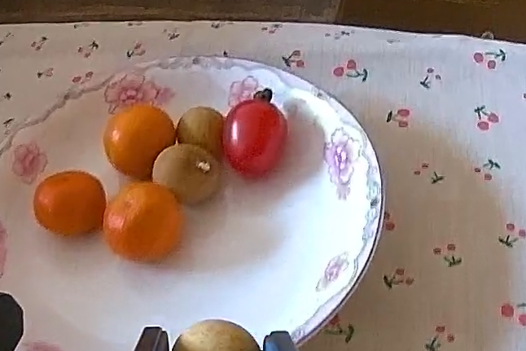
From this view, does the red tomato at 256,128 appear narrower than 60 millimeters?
yes
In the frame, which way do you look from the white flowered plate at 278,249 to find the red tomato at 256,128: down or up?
up
